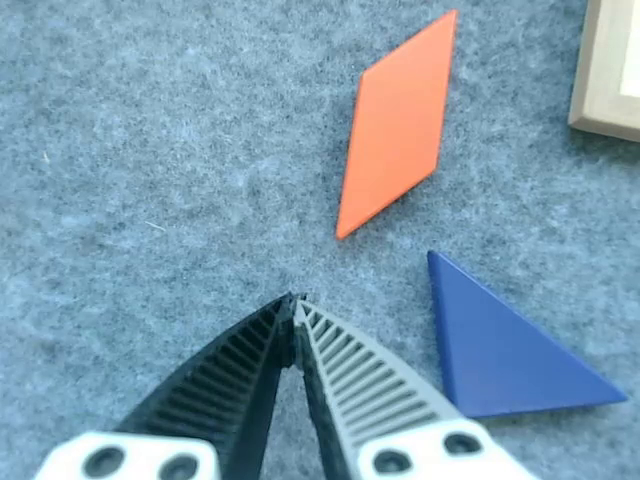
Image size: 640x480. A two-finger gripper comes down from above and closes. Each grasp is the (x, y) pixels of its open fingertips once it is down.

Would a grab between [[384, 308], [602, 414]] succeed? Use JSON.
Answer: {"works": false, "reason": "slips"}

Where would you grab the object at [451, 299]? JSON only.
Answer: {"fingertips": [[434, 437], [547, 287]]}

